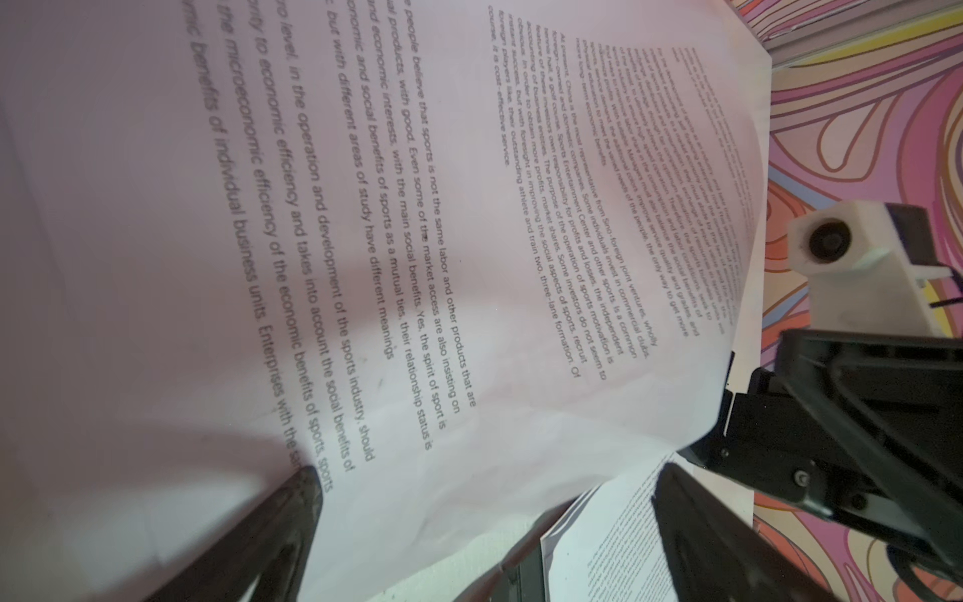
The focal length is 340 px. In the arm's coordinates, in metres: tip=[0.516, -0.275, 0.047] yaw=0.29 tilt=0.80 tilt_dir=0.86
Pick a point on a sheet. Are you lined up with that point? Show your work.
Sheet: pixel (399, 224)
Going straight down, the gripper lands at: (415, 441)
Gap right in the image ≈ -0.006 m
Gap up in the image ≈ 0.072 m
Image right, in the arm's axes = (cos(yaw), sin(yaw)) = (cos(0.29), sin(0.29)) = (0.958, 0.286)
Image up, in the arm's axes = (-sin(yaw), cos(yaw)) = (-0.286, 0.958)
Move = gap right × image right + gap up × image up = -0.006 × (0.958, 0.286) + 0.072 × (-0.286, 0.958) = (-0.026, 0.067) m
Goal = tip + move = (0.516, -0.275) + (-0.026, 0.067) = (0.490, -0.208) m
Length of the move = √((-0.026)² + 0.067²) = 0.072 m
Lined up (within 0.02 m)? 0.072 ≥ 0.02, so no
